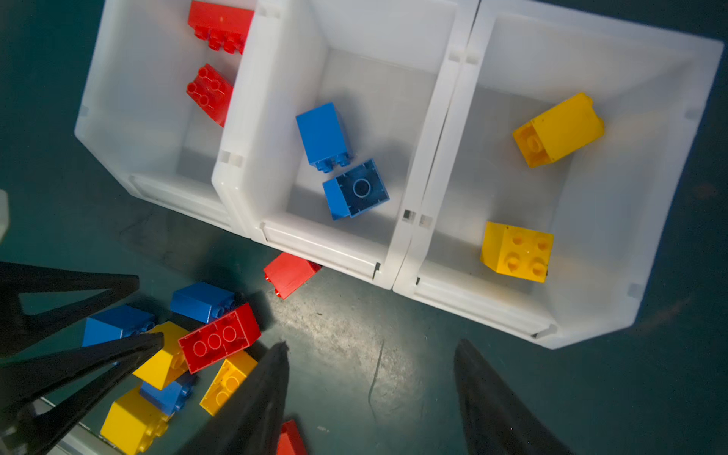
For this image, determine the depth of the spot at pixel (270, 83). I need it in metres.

0.161 m

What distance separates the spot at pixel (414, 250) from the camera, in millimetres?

149 mm

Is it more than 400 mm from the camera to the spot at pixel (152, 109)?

nope

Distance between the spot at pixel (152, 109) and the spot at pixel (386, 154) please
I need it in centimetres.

19.9 cm

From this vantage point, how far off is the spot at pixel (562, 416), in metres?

0.210 m

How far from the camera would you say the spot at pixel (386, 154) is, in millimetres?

225 mm

